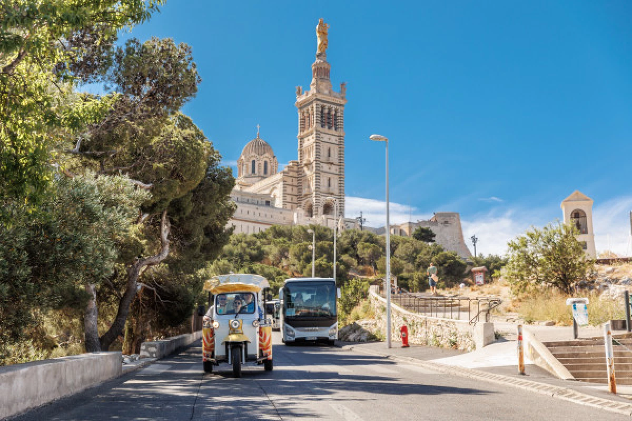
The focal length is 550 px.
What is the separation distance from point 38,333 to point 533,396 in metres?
20.8

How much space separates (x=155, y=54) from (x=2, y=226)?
850cm

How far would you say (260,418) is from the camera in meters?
7.29

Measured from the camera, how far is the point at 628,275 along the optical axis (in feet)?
97.9

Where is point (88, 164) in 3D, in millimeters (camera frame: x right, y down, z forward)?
(-8391, -1702, 20312)

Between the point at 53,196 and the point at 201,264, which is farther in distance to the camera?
the point at 201,264

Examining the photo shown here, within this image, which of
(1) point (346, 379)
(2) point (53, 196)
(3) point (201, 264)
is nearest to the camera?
(2) point (53, 196)

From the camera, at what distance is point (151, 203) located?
21953mm

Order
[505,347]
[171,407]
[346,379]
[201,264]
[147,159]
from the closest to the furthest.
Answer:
1. [171,407]
2. [346,379]
3. [505,347]
4. [147,159]
5. [201,264]

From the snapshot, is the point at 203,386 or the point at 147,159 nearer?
the point at 203,386

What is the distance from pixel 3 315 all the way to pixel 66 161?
17.3 feet

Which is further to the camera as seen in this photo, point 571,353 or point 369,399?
point 571,353

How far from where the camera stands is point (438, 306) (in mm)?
32531

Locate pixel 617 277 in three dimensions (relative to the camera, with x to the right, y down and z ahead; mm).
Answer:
(16416, 3627, 29953)

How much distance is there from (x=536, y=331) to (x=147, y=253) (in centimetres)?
1641

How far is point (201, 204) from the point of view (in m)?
26.7

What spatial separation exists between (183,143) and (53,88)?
35.7ft

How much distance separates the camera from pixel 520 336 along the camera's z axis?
13172 mm

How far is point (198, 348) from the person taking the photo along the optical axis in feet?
94.9

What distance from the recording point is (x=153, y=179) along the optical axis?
22.0 m

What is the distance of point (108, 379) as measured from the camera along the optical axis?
12.8m

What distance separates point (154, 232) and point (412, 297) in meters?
15.9

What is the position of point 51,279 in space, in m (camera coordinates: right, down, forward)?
(-6.12, 1.59, 12.75)
